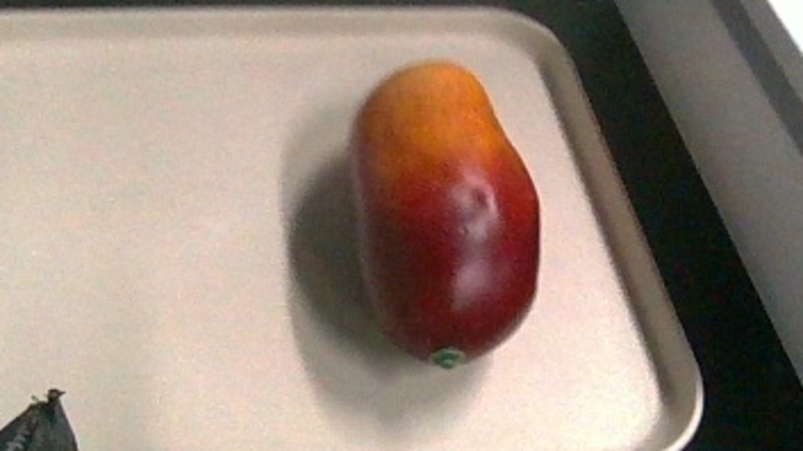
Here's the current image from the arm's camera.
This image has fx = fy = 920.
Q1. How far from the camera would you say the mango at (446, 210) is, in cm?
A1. approximately 27.1 centimetres

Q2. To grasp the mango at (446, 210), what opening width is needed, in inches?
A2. approximately 2.2 inches

